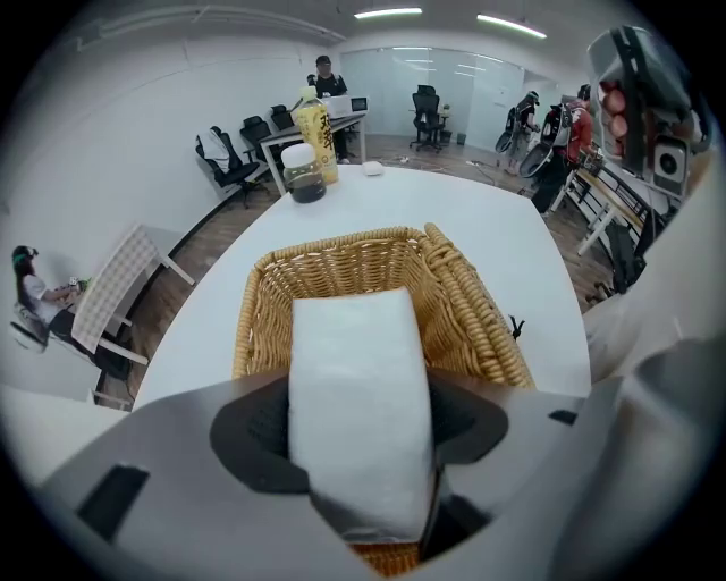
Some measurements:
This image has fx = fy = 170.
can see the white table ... Yes.
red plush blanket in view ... No.
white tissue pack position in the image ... (361, 386)
